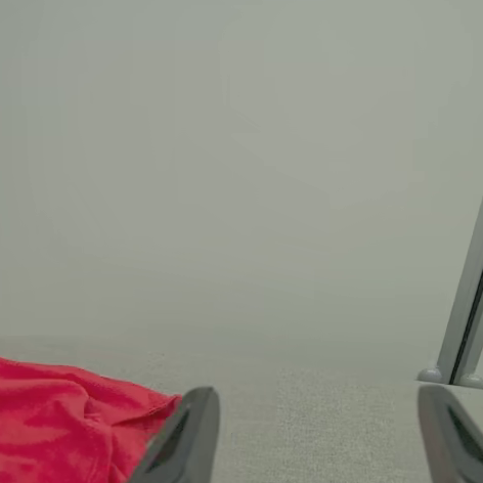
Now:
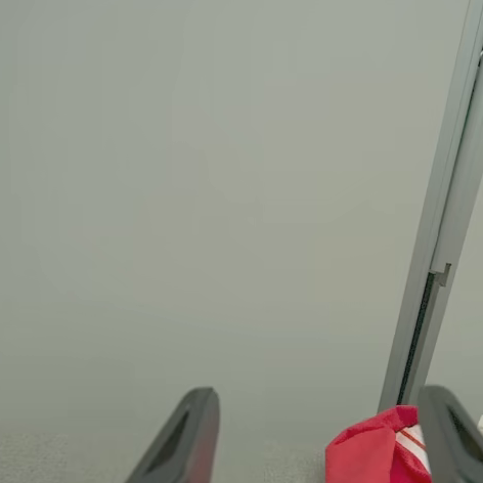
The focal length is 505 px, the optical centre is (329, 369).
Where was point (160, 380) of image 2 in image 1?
[231, 322]
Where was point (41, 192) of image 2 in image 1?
[131, 141]
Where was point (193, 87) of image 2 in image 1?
[272, 37]
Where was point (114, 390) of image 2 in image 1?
[189, 330]
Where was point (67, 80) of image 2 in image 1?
[156, 33]
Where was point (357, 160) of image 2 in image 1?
[428, 108]
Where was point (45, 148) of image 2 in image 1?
[135, 99]
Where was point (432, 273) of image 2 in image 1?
out of view
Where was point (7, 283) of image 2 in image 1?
[99, 227]
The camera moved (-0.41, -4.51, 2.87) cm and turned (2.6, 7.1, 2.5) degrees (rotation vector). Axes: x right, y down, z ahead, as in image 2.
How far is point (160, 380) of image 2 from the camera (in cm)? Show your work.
Same point in image 1: (231, 322)
Lens distortion: small
Without the rotation = (231, 322) rotated by (-2.6, -7.1, -2.5) degrees = (163, 350)
Shift in y = 350 − 380 = -30 px
Pixels from centre = 350 − 369 = -19 px
Depth = (focal length × move down − pixels from centre × move ahead) / shift = (505 × (-4.51) − (-19) × 2.87) / (-30) = (-2277.55 − (-54.53)) / (-30) = -2223.02 / (-30) = 74.1 cm
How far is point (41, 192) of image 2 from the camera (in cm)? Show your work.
Same point in image 1: (131, 141)
Lens distortion: too large to triangulate
Depth by eye ≈ 63.0 cm
